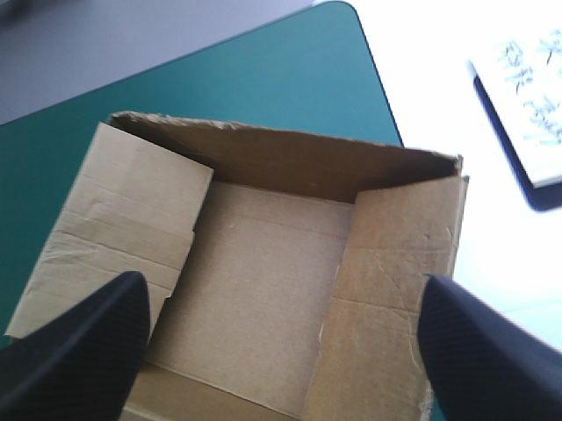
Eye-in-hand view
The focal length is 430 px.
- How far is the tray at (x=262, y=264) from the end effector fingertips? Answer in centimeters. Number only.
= 27.7
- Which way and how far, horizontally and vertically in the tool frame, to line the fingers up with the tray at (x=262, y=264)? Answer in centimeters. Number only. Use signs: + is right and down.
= -1.8, 13.0
